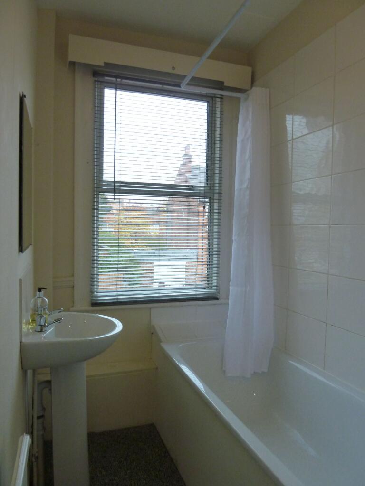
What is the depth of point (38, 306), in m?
1.587
